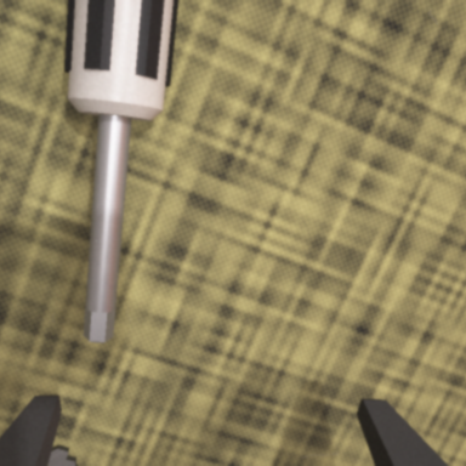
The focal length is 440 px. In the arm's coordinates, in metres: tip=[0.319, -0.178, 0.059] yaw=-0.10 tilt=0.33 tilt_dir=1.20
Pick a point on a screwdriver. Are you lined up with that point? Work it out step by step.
Screwdriver: at (118, 85)
Spot straight below the gripper: (197, 357)
Offset right in the picture: about -0.026 m
Offset up in the picture: about 0.088 m
Picture right, in the arm's axes = (cos(yaw), sin(yaw)) = (cos(-0.10), sin(-0.10)) = (0.995, -0.100)
Picture up, in the arm's axes = (-sin(yaw), cos(yaw)) = (0.100, 0.995)
Move = offset right * picture right + offset up * picture up = -0.026 * (0.995, -0.100) + 0.088 * (0.100, 0.995) = (-0.017, 0.090) m
Target = tip + move = (0.319, -0.178) + (-0.017, 0.090) = (0.302, -0.088) m
Length of the move = sqrt((-0.017)^2 + 0.090^2) = 0.092 m
Lined up (within 0.02 m)? 0.092 >= 0.02, so no
